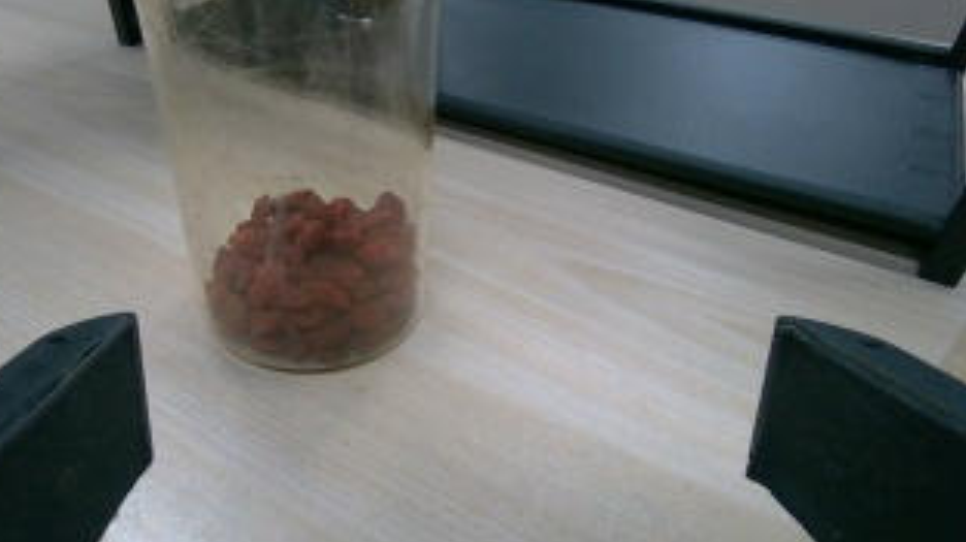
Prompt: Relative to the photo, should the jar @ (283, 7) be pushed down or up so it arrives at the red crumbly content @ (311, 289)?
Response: Down.

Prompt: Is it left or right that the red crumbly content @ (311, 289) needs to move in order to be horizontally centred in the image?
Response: Right.

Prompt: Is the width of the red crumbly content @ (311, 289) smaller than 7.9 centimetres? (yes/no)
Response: Yes.

